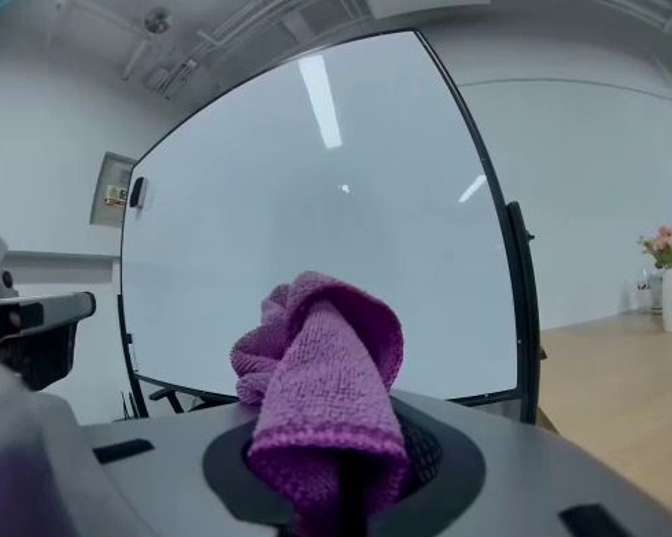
Input: How far is the spot at x=402, y=296 away from the spot at x=495, y=313? [millimetres]
Output: 154
Input: From the camera's viewpoint, is the spot at x=357, y=259 closer in than the spot at x=181, y=289? (yes/no)
Output: Yes
Input: What distance is there between the spot at x=181, y=289 and the spot at x=357, y=259? [millimetres]
Output: 466
Input: Depth reading at the spot at x=185, y=143? [millimetres]
Output: 549
